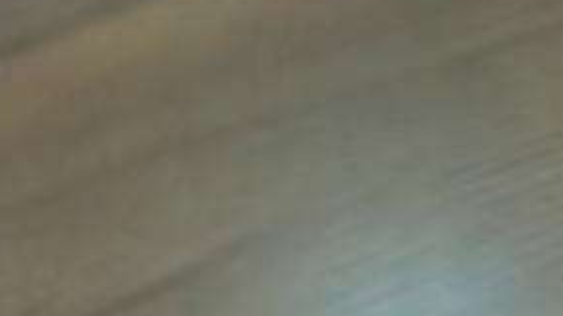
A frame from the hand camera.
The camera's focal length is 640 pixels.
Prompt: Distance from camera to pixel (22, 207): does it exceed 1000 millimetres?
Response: no

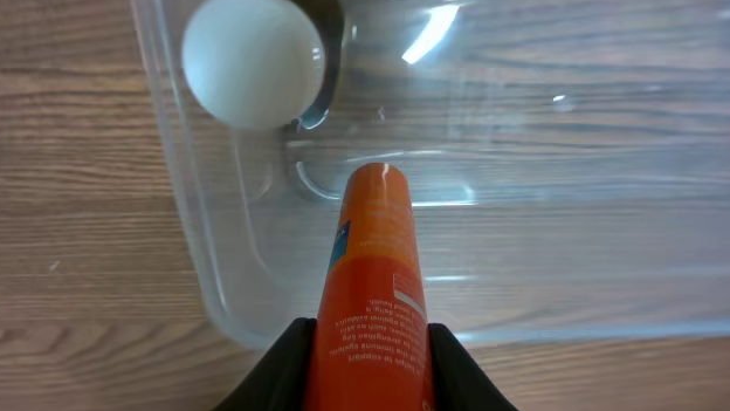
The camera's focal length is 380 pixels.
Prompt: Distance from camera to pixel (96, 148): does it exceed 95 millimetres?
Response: yes

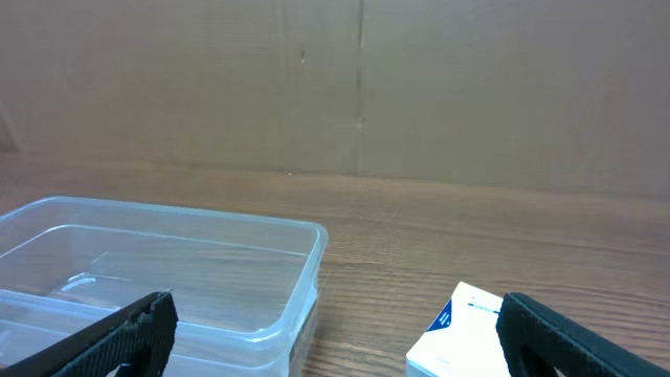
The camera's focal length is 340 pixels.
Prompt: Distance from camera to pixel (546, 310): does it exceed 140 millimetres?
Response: no

